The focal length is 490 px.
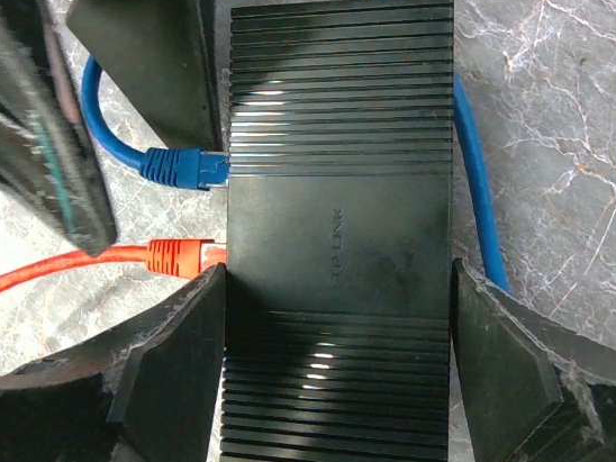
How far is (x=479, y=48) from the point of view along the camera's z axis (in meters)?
0.17

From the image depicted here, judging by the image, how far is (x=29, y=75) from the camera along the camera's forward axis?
0.11 meters

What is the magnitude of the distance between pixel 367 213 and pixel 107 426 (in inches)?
3.33

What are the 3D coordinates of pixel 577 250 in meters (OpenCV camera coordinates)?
(0.091, 0.006, 0.157)

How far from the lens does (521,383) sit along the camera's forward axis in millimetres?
85

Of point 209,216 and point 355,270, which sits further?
point 209,216

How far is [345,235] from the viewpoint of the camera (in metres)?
0.14

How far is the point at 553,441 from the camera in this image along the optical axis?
73 millimetres

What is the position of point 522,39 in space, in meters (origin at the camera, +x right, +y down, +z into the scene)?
(0.077, -0.069, 0.167)

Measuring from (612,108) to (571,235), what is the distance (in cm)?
4.5

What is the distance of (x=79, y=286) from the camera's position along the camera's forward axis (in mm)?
224

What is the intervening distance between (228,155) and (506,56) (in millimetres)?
105

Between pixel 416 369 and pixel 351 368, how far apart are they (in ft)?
0.06

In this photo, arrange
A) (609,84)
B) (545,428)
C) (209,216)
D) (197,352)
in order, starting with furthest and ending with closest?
(209,216) > (609,84) > (197,352) > (545,428)

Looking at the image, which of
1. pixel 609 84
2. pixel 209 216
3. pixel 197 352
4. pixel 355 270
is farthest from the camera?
pixel 209 216

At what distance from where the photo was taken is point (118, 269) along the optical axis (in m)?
0.22

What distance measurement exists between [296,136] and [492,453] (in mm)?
94

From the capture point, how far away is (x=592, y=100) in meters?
0.16

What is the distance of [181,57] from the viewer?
0.17m

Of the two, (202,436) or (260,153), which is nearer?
(202,436)

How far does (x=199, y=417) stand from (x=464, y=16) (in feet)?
0.52

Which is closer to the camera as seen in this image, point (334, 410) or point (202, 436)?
point (202, 436)

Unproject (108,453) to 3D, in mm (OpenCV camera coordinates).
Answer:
(-27, 30, 69)
